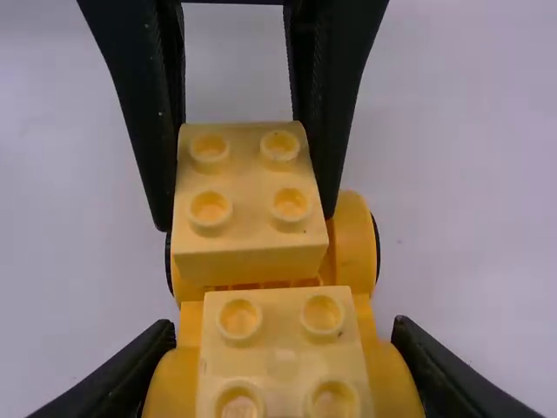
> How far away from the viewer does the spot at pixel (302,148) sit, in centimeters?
approximately 8.4 cm
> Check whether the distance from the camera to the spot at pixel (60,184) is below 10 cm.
no
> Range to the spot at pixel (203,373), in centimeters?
approximately 6.4 cm
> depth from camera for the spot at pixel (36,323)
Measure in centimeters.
approximately 10.8 cm
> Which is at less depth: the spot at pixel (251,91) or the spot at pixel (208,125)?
the spot at pixel (208,125)
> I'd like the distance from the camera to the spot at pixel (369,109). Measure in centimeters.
approximately 18.0 cm
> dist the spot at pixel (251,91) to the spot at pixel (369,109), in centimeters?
approximately 6.4 cm
